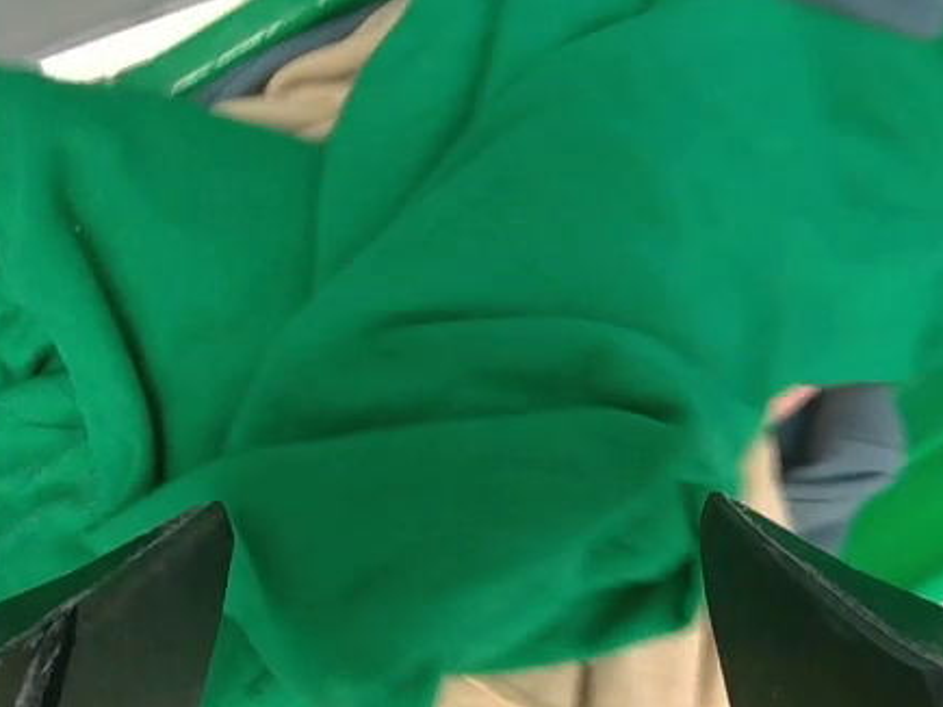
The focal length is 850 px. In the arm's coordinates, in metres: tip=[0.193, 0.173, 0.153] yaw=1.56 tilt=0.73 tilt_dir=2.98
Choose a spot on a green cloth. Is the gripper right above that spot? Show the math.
Green cloth: at (464, 348)
Going straight down, the gripper lands at: (459, 523)
Error right in the picture ≈ 0.003 m
Error up in the picture ≈ 0.029 m
Picture right, in the arm's axes = (cos(yaw), sin(yaw)) = (cos(1.56), sin(1.56)) = (0.011, 1.000)
Picture up, in the arm's axes = (-sin(yaw), cos(yaw)) = (-1.000, 0.011)
Move = error right × picture right + error up × picture up = 0.003 × (0.011, 1.000) + 0.029 × (-1.000, 0.011) = (-0.029, 0.003) m
New position = tip + move = (0.193, 0.173) + (-0.029, 0.003) = (0.164, 0.176) m
Length of the move = √((-0.029)² + 0.003²) = 0.029 m
Lined up (within 0.02 m)? 0.029 ≥ 0.02, so no
